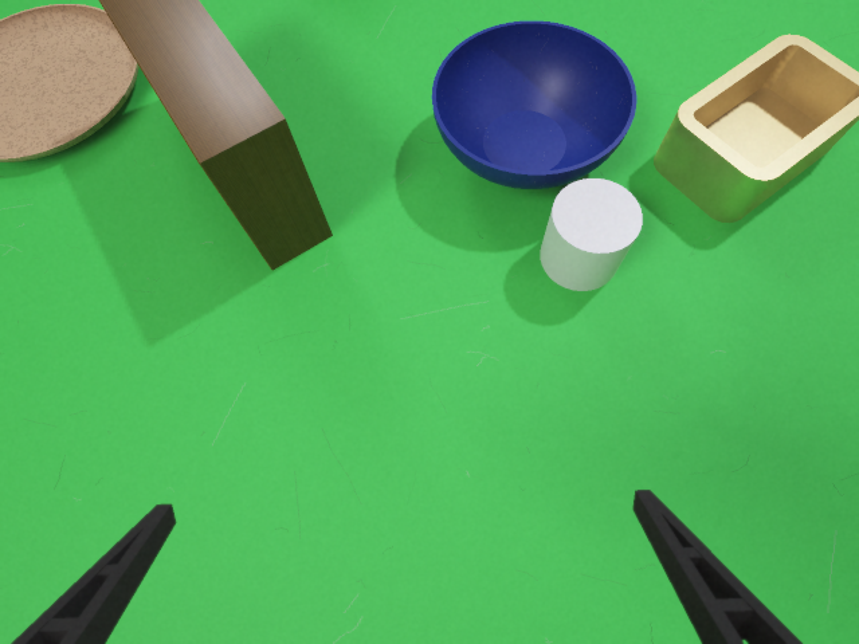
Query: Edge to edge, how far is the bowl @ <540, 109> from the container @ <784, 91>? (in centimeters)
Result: 2.3cm
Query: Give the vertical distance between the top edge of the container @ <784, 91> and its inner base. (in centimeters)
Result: 3.0cm
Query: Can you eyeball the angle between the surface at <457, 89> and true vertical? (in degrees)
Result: 32 degrees
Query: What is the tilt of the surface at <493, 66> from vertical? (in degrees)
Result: 34 degrees
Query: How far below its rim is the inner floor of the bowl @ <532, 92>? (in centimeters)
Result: 3.8cm
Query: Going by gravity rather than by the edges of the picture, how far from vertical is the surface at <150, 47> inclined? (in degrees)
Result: 90 degrees
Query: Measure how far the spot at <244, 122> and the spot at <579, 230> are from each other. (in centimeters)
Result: 15.4cm
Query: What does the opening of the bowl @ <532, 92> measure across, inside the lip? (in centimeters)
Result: 10.2cm
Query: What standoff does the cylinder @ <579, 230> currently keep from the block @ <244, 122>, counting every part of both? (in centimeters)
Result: 11.6cm
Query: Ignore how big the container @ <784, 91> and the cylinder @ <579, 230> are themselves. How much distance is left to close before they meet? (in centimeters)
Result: 5.2cm
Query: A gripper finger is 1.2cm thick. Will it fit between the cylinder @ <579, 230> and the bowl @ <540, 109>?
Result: no
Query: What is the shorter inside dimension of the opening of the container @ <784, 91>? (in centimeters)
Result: 4.6cm
